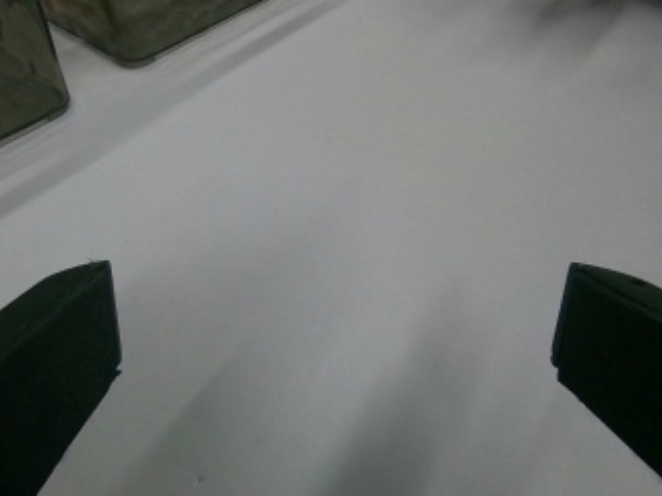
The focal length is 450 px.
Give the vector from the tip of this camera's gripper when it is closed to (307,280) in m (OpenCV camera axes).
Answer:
(-0.009, 0.003, 0.037)

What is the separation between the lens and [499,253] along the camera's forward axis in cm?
17.2

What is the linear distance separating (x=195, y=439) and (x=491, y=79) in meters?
0.225

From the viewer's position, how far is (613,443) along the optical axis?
0.444 ft

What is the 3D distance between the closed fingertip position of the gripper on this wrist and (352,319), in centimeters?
3.5

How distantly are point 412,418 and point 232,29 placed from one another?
211 millimetres

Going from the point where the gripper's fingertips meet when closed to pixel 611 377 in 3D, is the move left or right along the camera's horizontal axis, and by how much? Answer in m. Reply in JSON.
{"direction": "right", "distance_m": 0.045}

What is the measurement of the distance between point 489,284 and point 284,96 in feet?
0.403

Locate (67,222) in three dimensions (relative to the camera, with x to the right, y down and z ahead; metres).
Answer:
(-0.091, -0.009, 0.148)

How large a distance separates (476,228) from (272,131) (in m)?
0.093

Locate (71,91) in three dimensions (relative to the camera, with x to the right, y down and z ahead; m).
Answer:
(-0.114, -0.069, 0.188)

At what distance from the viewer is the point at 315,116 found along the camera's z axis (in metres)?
0.203

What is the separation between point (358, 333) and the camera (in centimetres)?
14.2

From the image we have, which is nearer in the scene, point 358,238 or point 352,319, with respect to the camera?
point 352,319

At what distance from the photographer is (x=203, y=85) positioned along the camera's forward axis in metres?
0.204

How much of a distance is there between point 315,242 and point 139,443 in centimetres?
8.4

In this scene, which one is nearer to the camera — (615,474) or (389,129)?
(615,474)

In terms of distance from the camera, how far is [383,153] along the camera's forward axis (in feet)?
0.640

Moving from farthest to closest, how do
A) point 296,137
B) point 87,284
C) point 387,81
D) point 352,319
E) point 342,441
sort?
point 387,81 > point 296,137 > point 352,319 > point 342,441 > point 87,284

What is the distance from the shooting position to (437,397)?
5.29 inches

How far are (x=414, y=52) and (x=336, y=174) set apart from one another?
0.364 feet

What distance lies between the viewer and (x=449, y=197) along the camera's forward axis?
7.31 inches

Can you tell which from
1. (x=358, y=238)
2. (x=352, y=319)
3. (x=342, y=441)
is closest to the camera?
(x=342, y=441)

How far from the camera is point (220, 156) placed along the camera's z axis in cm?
17.9

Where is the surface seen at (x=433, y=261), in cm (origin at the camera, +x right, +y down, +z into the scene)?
(3.6, 0.5, 16.5)

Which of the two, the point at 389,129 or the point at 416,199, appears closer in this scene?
the point at 416,199

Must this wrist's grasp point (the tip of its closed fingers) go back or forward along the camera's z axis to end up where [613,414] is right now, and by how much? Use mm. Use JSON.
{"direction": "back", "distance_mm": 37}
